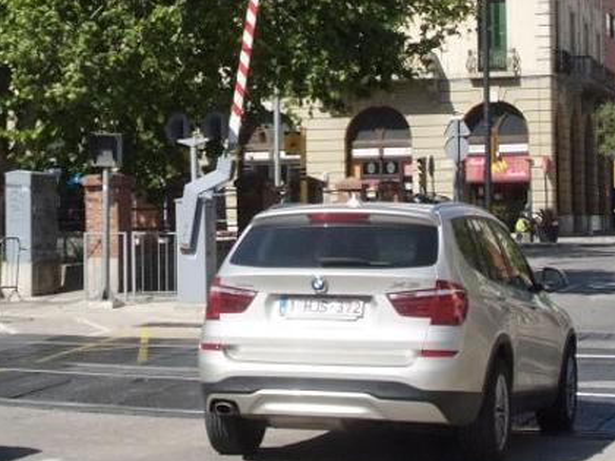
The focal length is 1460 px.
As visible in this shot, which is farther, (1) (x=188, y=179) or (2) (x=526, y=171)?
(2) (x=526, y=171)

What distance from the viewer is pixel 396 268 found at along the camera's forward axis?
9.08 m

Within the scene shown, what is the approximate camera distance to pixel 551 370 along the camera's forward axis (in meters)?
10.7

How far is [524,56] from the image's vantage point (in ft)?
197

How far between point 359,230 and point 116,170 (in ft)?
55.4

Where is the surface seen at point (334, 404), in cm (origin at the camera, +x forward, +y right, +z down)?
(892, 16, 106)

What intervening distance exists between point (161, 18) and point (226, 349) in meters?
16.2

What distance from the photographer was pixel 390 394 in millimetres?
8836

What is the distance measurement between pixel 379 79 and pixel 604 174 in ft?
149

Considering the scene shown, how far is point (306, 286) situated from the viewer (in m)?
9.11

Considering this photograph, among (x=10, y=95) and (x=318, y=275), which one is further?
(x=10, y=95)

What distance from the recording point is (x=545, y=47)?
5949 centimetres

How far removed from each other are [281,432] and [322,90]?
17203 millimetres

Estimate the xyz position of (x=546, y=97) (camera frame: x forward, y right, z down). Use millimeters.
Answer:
(59528, 9663, -5385)

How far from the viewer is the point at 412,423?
912 cm

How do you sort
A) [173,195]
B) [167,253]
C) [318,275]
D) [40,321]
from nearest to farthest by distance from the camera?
[318,275]
[40,321]
[167,253]
[173,195]

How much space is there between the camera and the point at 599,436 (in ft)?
35.7

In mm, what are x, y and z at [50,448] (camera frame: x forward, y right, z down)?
(10226, -1811, 1538)

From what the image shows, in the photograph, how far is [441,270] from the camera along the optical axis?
905cm

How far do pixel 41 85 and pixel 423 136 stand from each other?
119ft

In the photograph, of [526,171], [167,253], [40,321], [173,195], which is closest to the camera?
[40,321]

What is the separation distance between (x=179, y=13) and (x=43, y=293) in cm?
562

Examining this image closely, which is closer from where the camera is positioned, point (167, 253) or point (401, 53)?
point (167, 253)
